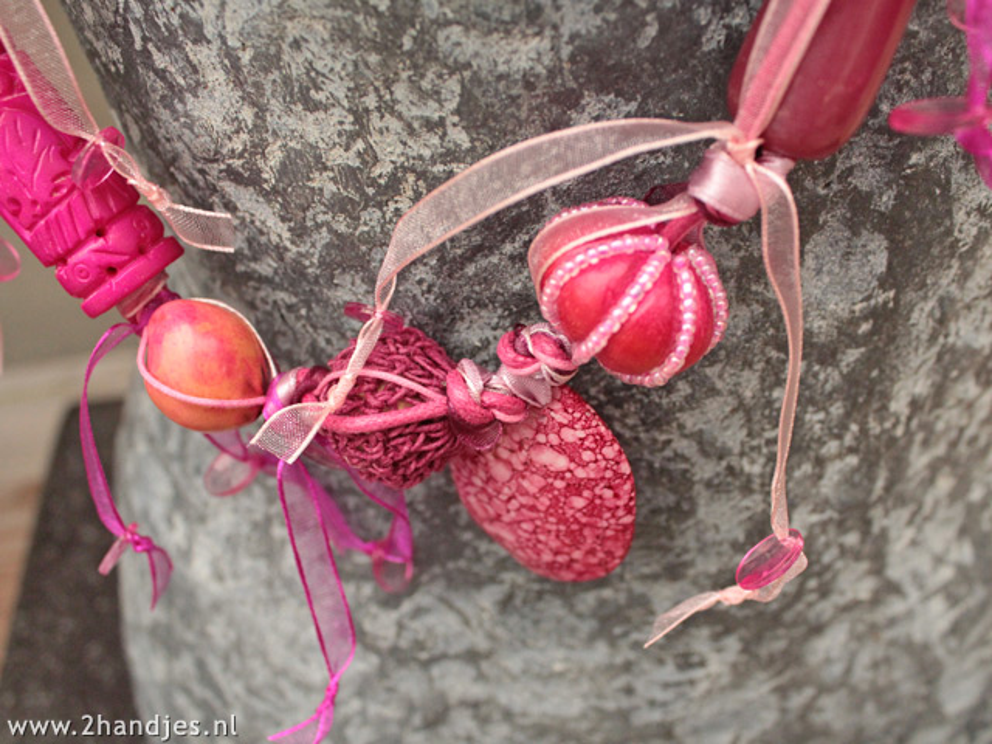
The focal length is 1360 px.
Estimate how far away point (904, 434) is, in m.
0.218
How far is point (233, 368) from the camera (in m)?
0.186
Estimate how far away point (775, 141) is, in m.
0.161
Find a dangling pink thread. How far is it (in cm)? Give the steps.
Location: (98, 470)
Endpoints: (110, 327), (154, 606)
Span in the image = √((154 - 110)² + (606 - 327)²) = 282 px
Physical span ≈ 4.4 cm
Depth = focal length × physical span / span in the image = 1360 × 4.4 / 282 = 21.2 cm
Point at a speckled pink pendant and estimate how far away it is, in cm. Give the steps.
Location: (554, 492)
Endpoints: (506, 428), (613, 569)
Span in the image = √((613 - 506)² + (569 - 428)²) = 177 px
Physical span ≈ 2.5 cm
Depth = focal length × physical span / span in the image = 1360 × 2.5 / 177 = 19.2 cm
